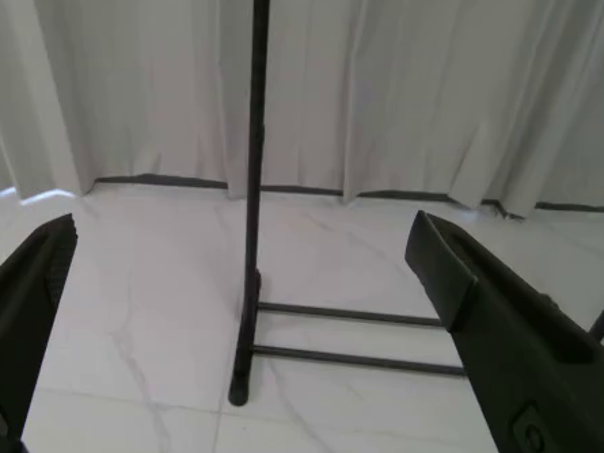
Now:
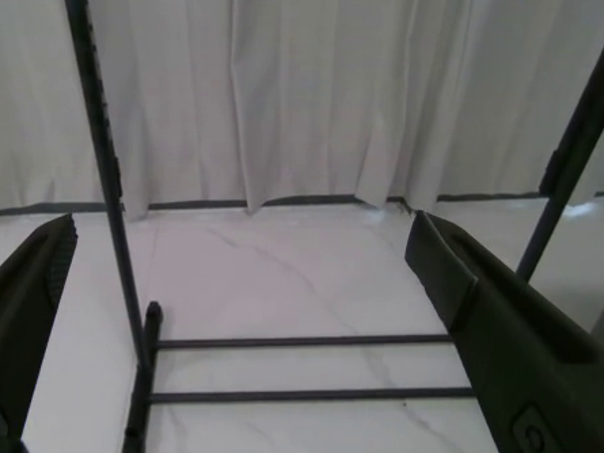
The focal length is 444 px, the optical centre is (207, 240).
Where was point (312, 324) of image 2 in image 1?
[404, 307]
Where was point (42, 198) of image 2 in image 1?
[148, 170]
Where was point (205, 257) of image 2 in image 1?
[299, 237]
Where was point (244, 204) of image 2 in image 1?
[340, 193]
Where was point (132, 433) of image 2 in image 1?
[240, 374]
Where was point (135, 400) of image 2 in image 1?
[240, 348]
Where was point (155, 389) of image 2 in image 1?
[256, 342]
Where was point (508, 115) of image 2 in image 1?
out of view
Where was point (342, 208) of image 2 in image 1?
[435, 205]
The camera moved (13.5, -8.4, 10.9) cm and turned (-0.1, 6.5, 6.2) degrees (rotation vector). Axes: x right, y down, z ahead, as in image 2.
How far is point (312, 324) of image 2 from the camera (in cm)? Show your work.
Match in image 1: (404, 307)
Lens distortion: small
Corrected for the turn = (404, 307) rotated by (0.1, -6.5, -6.2) degrees = (352, 285)
Parallax in x = 352 - 312 = 40 px
Pixels from centre = 352 - 207 = 145 px
Depth = (focal length * move right - pixels from centre * move ahead) / parallax = (444 * 13.5 - 145 * 10.9) / 40 = (5994 - 1580.5) / 40 = 4413.5 / 40 = 110.3 cm
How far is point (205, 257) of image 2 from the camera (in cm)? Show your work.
Match in image 1: (299, 237)
Lens distortion: small
Corrected for the turn = (299, 237) rotated by (0.1, -6.5, -6.2) degrees = (247, 229)
Parallax in x = 247 - 205 = 42 px
Pixels from centre = 247 - 207 = 40 px
Depth = (focal length * move right - pixels from centre * move ahead) / parallax = (444 * 13.5 - 40 * 10.9) / 42 = (5994 - 436) / 42 = 5558 / 42 = 132.3 cm
